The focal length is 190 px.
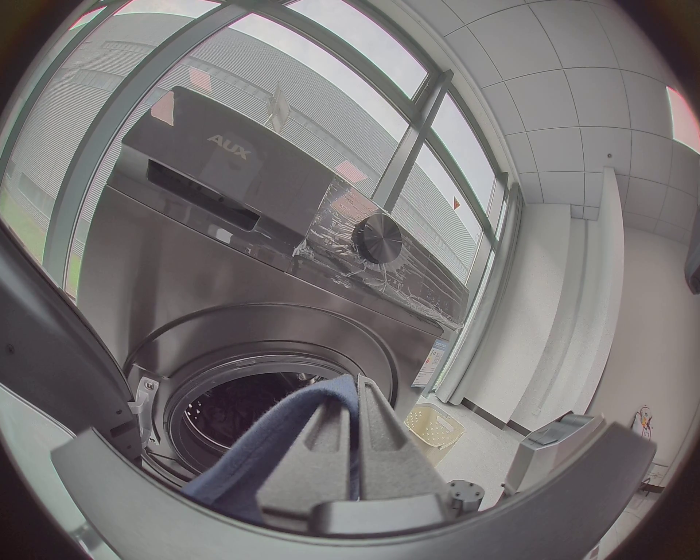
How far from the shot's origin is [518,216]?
1.894m

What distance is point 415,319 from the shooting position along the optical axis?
0.946 ft

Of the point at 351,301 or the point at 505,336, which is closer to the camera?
the point at 351,301

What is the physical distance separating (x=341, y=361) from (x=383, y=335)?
71mm

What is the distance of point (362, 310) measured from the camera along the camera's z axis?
23.5 cm

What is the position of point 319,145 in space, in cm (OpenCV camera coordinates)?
(-16.6, -73.3, 90.0)

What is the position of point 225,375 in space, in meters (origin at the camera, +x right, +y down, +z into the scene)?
(-0.138, 0.108, 0.172)

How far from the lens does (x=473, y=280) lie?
1856 mm

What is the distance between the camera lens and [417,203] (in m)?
1.271

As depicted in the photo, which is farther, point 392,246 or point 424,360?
point 424,360

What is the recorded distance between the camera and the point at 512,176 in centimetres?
178.8

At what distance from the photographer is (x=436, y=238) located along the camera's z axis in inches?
58.07

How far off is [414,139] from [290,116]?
0.779 meters

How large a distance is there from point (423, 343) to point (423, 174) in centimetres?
134.3

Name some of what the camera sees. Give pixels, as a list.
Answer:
- blue cloth (291, 430)

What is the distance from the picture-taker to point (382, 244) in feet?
0.703

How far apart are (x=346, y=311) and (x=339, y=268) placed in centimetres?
5.5

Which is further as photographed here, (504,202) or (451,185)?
(504,202)
